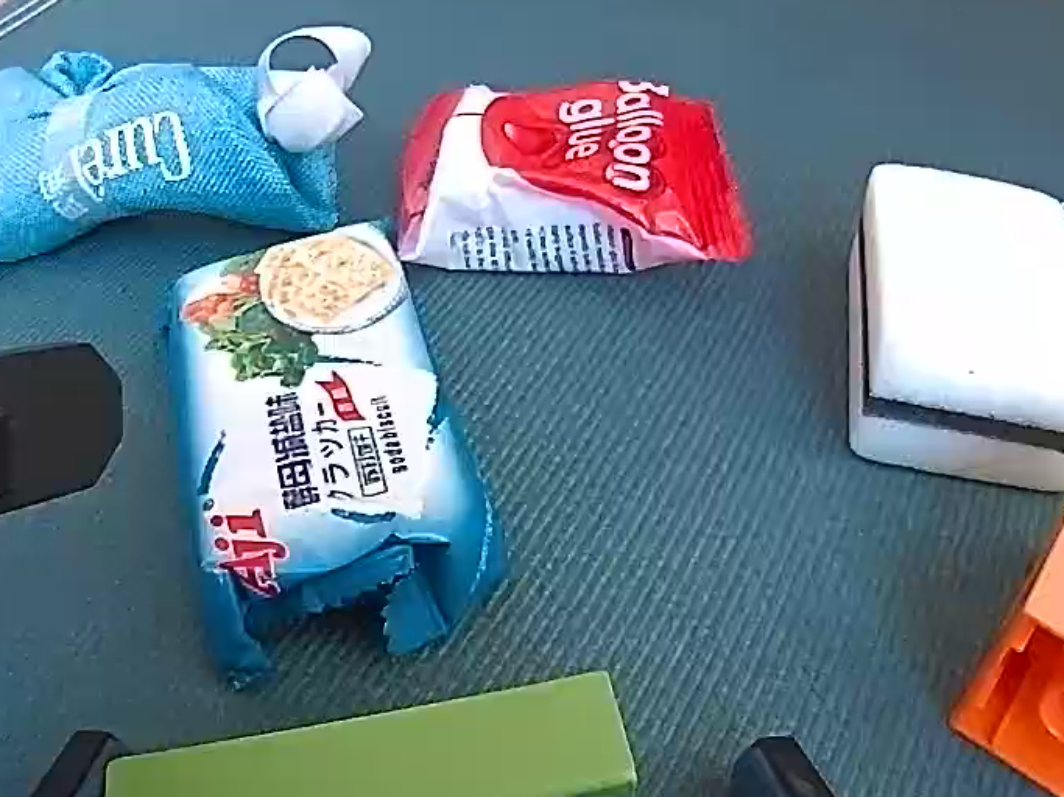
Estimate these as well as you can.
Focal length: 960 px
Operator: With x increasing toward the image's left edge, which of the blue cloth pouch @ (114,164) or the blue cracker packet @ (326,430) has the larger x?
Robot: the blue cloth pouch
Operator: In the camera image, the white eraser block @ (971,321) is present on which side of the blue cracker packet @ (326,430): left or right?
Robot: right
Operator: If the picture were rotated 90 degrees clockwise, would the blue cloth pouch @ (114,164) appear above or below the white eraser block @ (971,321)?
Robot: above
